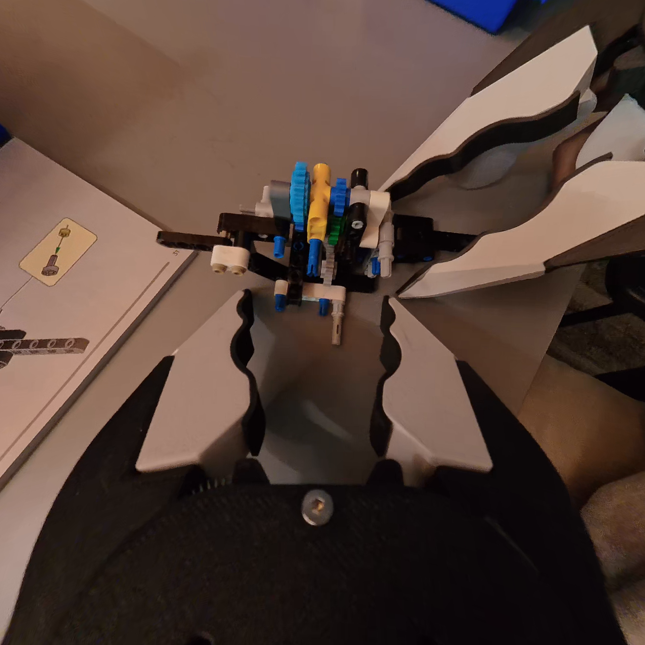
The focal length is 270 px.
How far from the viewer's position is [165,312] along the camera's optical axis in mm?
147

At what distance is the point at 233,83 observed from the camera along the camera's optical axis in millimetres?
182

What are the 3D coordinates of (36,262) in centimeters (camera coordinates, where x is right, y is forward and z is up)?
(-15.2, 14.4, 3.2)

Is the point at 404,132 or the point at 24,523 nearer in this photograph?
the point at 24,523

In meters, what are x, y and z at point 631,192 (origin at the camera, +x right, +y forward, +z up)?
(0.106, 0.093, 0.045)

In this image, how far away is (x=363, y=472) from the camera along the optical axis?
0.137 m

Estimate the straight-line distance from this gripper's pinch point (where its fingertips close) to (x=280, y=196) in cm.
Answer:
6.2

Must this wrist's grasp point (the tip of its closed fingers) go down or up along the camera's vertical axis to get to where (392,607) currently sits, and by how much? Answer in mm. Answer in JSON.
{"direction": "down", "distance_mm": 56}

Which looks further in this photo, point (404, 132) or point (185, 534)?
point (404, 132)

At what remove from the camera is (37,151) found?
0.157m

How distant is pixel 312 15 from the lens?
20.1 cm

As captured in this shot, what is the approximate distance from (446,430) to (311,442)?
86 millimetres

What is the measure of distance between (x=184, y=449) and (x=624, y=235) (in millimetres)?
153

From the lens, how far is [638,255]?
9.5 cm

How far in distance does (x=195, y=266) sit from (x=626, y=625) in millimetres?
255

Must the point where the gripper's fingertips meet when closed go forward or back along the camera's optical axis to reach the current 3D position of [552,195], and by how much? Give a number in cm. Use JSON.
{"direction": "back", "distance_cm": 4.6}

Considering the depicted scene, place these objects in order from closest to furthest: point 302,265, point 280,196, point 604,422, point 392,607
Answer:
point 392,607
point 280,196
point 302,265
point 604,422

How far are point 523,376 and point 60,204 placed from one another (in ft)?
0.915

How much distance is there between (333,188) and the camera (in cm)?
10.6

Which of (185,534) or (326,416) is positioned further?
(326,416)

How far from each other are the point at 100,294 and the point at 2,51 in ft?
0.599

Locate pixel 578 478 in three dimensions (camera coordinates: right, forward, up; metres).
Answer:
(0.145, 0.153, -0.088)

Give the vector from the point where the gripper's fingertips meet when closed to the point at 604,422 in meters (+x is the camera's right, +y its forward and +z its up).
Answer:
(0.174, 0.014, -0.076)

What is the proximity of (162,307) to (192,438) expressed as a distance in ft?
0.343

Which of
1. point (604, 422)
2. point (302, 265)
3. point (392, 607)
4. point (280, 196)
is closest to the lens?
point (392, 607)

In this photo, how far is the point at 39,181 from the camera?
15.4 cm

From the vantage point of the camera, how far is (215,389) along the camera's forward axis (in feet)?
0.260
